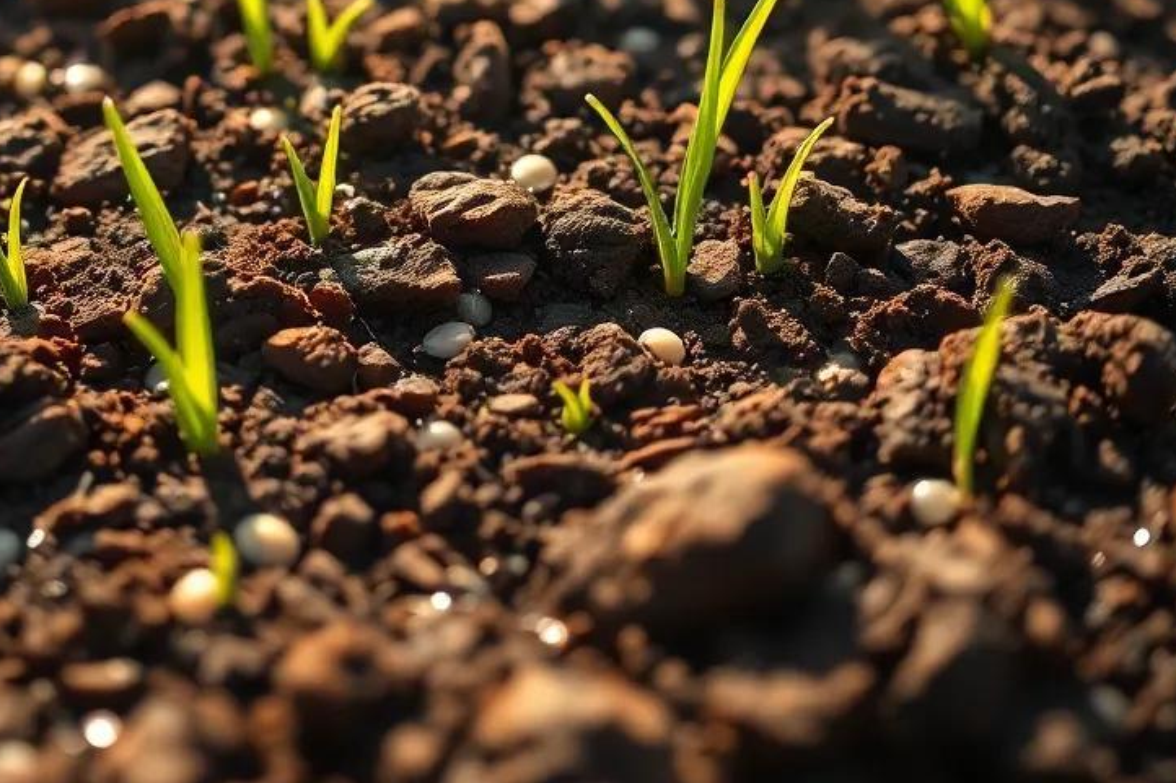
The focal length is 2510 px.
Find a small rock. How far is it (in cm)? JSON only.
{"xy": [1013, 212], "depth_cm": 43.7}
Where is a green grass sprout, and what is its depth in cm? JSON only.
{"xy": [701, 135], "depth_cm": 41.4}
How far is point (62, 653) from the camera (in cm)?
37.0
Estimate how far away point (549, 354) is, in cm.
41.6
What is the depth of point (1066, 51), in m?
0.483
